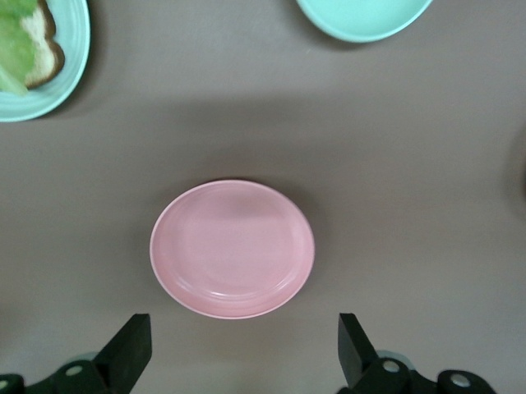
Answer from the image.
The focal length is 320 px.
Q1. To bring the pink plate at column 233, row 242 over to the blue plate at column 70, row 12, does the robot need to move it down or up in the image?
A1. Up

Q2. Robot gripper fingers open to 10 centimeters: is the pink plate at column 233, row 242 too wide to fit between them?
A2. Yes

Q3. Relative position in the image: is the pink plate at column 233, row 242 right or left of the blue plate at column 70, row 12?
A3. Right

